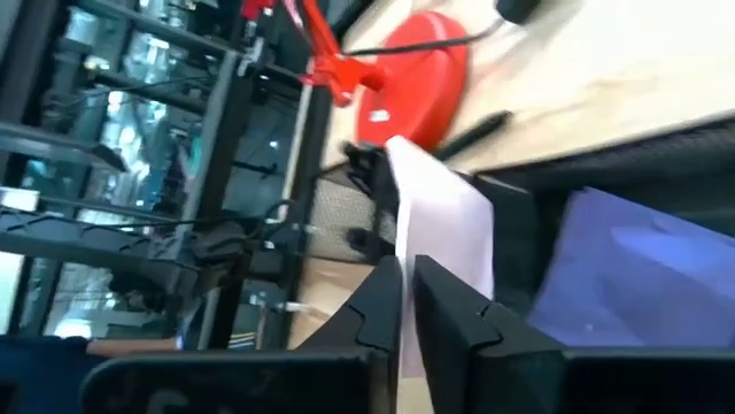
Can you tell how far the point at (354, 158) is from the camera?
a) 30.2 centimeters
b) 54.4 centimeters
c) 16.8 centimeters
c

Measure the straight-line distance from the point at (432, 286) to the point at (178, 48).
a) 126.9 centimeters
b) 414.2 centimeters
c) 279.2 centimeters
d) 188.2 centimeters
b

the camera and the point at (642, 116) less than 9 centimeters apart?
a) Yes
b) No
b

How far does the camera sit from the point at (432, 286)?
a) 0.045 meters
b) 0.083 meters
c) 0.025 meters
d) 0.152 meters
b

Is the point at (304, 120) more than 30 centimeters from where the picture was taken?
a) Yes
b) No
a

